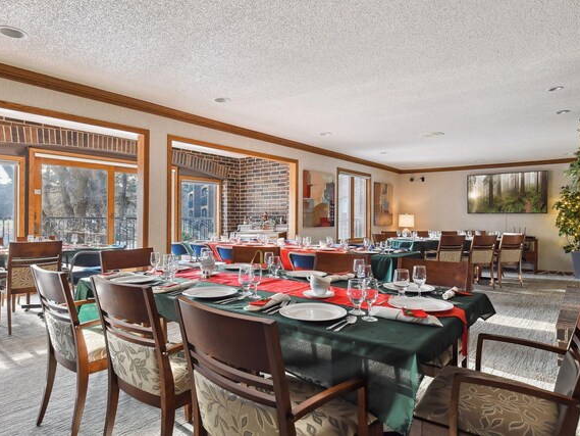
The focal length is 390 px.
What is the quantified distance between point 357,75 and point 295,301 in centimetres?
231

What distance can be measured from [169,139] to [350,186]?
485cm

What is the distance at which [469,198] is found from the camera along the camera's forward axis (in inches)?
349

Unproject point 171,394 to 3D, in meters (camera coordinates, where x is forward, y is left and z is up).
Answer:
(1.57, 0.48, -0.72)

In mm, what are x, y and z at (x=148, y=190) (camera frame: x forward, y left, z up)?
(4260, 1566, 304)

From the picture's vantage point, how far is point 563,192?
703 centimetres

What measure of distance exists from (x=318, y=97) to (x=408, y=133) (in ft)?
7.15

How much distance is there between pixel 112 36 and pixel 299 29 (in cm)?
128

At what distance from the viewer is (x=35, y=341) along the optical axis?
11.0 ft

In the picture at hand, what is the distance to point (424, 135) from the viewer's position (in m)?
5.77

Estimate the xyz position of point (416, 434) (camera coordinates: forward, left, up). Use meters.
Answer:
(1.40, -0.46, -0.78)

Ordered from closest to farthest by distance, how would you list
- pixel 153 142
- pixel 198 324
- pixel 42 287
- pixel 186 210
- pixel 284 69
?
pixel 198 324 → pixel 42 287 → pixel 284 69 → pixel 153 142 → pixel 186 210

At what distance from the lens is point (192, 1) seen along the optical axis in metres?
2.21

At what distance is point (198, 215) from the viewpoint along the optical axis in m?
7.44

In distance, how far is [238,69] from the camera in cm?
326

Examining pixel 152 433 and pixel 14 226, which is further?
pixel 14 226

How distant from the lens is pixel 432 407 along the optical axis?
4.62 ft

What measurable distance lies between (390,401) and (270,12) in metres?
2.18

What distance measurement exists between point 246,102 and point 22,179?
3393mm

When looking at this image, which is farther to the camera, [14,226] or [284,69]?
[14,226]

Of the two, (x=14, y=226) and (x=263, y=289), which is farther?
(x=14, y=226)

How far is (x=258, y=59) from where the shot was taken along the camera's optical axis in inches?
119

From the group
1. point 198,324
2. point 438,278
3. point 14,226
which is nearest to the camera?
point 198,324
